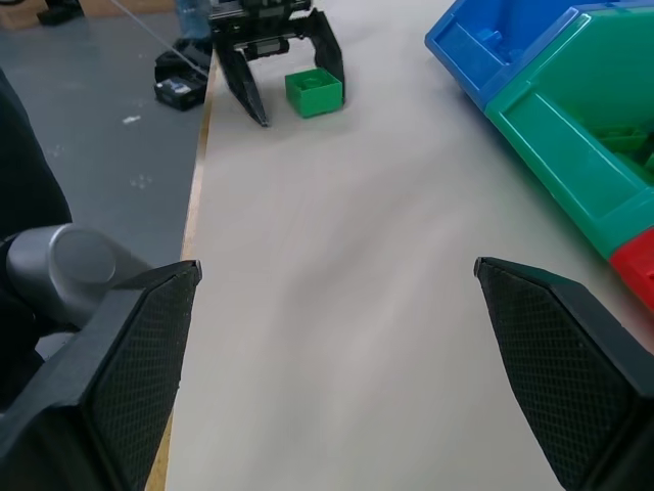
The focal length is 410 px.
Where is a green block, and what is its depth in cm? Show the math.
Location: (314, 91)
Edge pixels: (310, 71), (319, 114)
Apparent span = sqrt((319 - 310)^2 + (114 - 71)^2) = 44 px
Real span ≈ 3.3 cm
Distance = focal length * real span / apparent span = 410 * 3.3 / 44 = 30.8 cm
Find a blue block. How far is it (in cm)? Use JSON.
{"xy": [484, 40], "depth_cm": 27.3}
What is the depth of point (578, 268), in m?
0.192
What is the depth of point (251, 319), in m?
0.188
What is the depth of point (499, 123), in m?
0.231
